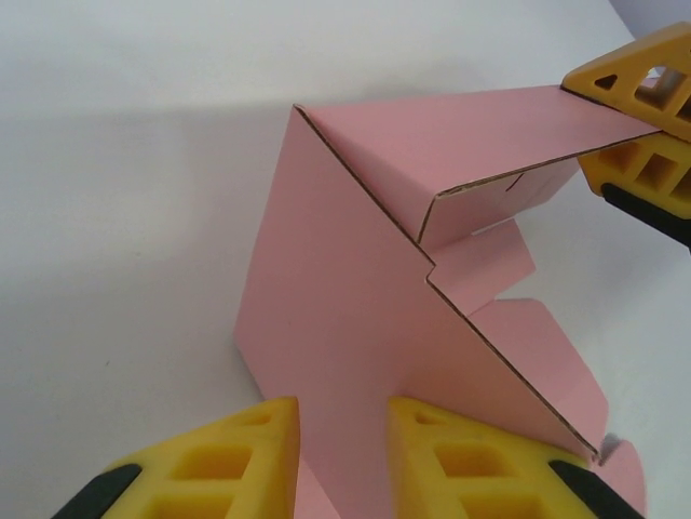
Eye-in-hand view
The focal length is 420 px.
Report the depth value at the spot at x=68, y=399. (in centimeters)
The camera is 13.1 cm from the spot at x=68, y=399.
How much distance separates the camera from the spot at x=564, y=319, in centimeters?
26.2 cm, roughly.
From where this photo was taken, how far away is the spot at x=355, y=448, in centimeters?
10.8 cm or so.
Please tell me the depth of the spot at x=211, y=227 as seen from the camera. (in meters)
It's roughly 0.175 m from the lens.
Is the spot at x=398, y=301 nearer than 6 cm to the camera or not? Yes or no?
no
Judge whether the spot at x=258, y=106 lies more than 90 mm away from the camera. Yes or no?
yes
